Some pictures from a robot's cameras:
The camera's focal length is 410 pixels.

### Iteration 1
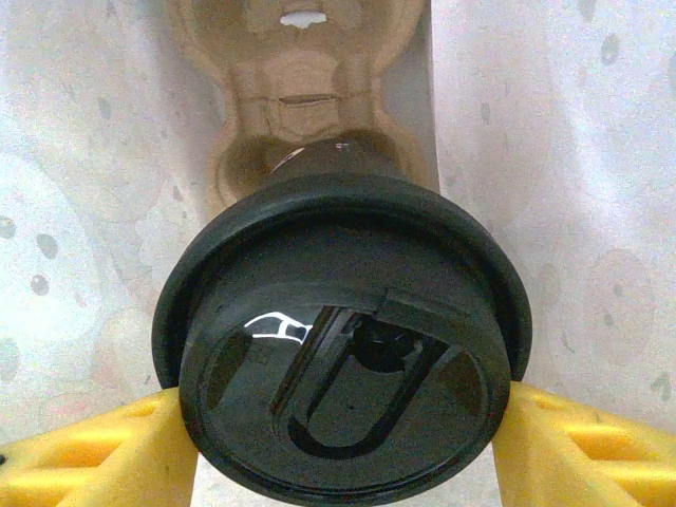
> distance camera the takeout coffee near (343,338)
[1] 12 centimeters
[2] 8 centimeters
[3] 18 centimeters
2
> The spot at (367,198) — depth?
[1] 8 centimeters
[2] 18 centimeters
1
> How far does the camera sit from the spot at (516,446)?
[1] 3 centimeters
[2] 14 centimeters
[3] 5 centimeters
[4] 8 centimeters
4
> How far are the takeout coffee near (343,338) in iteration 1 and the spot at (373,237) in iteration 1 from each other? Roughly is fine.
2 centimeters

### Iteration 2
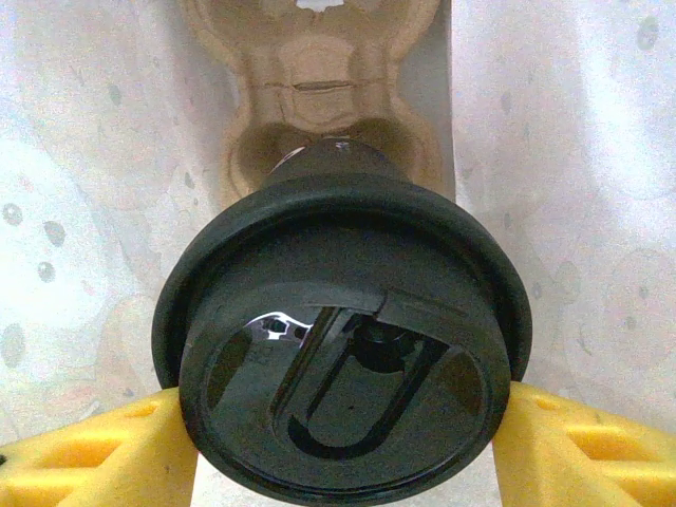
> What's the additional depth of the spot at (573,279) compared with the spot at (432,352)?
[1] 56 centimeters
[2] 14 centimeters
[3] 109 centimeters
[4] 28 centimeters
2
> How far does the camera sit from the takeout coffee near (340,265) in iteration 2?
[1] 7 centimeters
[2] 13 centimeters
1
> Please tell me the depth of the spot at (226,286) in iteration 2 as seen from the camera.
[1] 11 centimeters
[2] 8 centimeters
2
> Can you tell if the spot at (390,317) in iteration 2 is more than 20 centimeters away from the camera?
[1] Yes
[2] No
2
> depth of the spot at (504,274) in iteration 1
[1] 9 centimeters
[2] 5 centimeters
1
